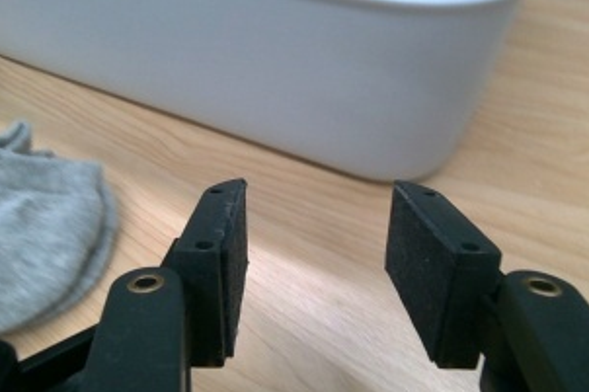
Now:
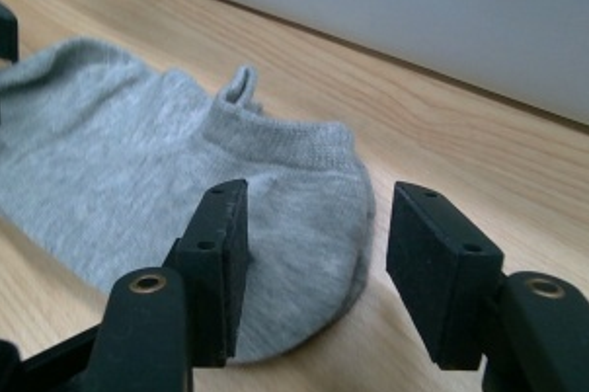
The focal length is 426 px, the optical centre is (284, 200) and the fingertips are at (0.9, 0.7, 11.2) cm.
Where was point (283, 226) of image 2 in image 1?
[30, 233]
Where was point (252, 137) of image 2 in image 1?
[13, 171]
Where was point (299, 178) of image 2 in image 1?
[51, 199]
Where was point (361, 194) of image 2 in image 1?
[97, 209]
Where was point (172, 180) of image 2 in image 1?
out of view
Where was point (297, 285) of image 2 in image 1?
[29, 274]
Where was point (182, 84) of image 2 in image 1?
out of view
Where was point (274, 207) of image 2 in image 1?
[26, 220]
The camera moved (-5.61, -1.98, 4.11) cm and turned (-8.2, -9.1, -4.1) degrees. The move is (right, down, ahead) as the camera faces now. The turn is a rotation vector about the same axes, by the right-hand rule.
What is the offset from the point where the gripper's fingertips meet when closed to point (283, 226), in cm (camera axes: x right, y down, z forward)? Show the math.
Match in image 1: (30, 233)
Lens distortion: small
Corrected for the turn = (30, 233) rotated by (8.2, 9.1, 4.1) degrees = (115, 157)
Parallax in x = 115 − 283 = -168 px
Pixels from centre = 115 − 284 = -169 px
Depth = (focal length × move right − pixels from centre × move ahead) / parallax = (426 × (-5.61) − (-169) × 4.11) / (-168) = (-2389.86 − (-694.59)) / (-168) = -1695.27 / (-168) = 10.1 cm
Right of the camera = (x − centre x) × depth / focal length = (283 − 284) × 10.1 / 426 = 0.0 cm
Down from the camera = (y − centre y) × depth / focal length = (226 − 200) × 10.1 / 426 = 0.6 cm
Offset = (right, down, depth) − fingertips = (0.0, 0.6, 10.1) − (0.9, 0.7, 11.2) = (-0.9, -0.1, -1.1) cm
If I closed now, would that point be between the fingertips? yes
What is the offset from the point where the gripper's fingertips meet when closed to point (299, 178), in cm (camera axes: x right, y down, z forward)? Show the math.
Match in image 1: (51, 199)
Lens distortion: small
Corrected for the turn = (51, 199) rotated by (8.2, 9.1, 4.1) degrees = (133, 126)
Parallax in x = 133 − 299 = -166 px
Pixels from centre = 133 − 284 = -151 px
Depth = (focal length × move right − pixels from centre × move ahead) / parallax = (426 × (-5.61) − (-151) × 4.11) / (-166) = (-2389.86 − (-620.61)) / (-166) = -1769.25 / (-166) = 10.7 cm
Right of the camera = (x − centre x) × depth / focal length = (299 − 284) × 10.7 / 426 = 0.4 cm
Down from the camera = (y − centre y) × depth / focal length = (178 − 200) × 10.7 / 426 = -0.6 cm
Offset = (right, down, depth) − fingertips = (0.4, -0.6, 10.7) − (0.9, 0.7, 11.2) = (-0.5, -1.3, -0.5) cm
If I closed now, would that point be between the fingertips? maybe
